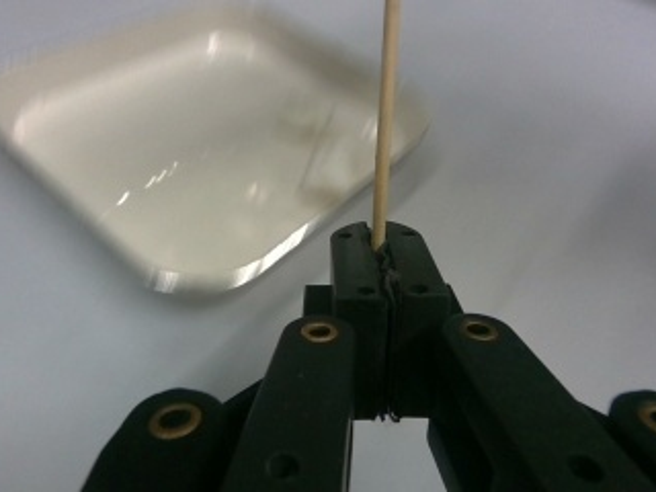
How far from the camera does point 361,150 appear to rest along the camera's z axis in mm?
208

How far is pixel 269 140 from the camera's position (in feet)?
0.675

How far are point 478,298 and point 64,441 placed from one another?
0.464ft

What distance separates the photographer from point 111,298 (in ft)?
0.488

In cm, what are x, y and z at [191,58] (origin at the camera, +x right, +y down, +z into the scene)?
(-7.3, -10.1, 23.8)

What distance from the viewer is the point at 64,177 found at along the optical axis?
176 millimetres

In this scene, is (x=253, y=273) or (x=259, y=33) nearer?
(x=253, y=273)

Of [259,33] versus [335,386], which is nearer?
[335,386]

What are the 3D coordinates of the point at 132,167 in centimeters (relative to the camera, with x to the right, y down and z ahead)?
(-8.1, -3.3, 18.5)

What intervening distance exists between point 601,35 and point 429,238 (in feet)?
0.875

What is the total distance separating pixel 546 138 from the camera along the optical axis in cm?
23.8

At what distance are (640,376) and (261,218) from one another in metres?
0.150

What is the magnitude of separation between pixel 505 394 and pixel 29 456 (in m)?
0.124

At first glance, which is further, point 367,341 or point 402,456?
point 402,456

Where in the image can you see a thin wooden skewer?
(384,124)

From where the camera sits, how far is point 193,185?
0.183m

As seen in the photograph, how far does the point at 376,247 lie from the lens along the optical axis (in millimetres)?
99

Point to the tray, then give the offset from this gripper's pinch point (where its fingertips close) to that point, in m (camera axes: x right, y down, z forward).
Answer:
[152,132], offset (-0.089, -0.059, 0.086)

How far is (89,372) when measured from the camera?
5.25 inches
